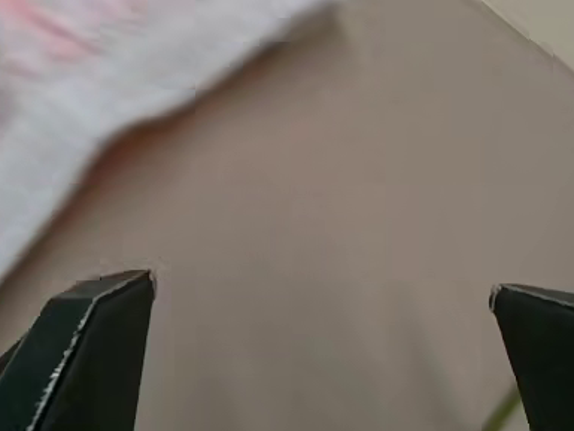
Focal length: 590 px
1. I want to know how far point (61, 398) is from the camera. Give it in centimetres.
Around 5.9cm
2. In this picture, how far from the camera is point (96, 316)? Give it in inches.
Around 2.8in
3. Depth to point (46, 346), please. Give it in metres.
Around 0.065m
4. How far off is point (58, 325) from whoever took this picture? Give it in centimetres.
Around 6.9cm
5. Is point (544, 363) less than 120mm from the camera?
Yes
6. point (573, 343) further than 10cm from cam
No
